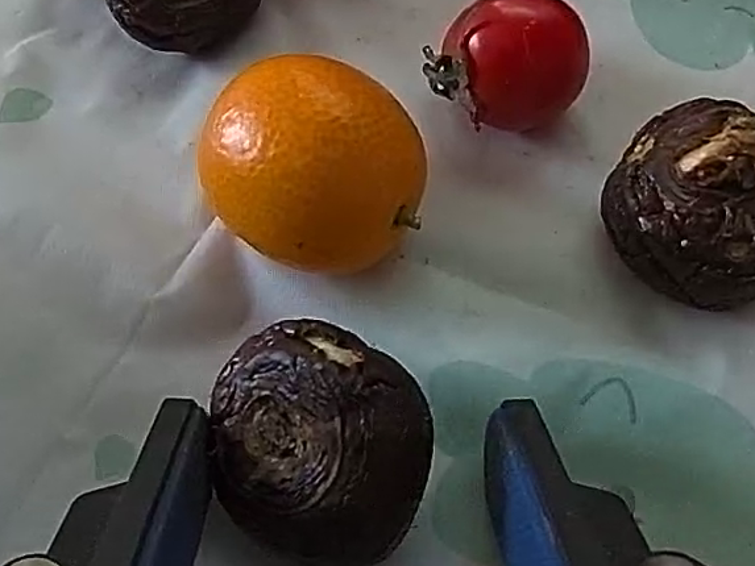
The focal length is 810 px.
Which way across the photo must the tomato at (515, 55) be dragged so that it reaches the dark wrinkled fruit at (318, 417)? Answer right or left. left
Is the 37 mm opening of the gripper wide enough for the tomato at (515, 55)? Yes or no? Yes.
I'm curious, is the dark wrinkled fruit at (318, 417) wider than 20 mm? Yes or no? Yes.
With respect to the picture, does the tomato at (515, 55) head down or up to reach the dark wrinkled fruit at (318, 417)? down
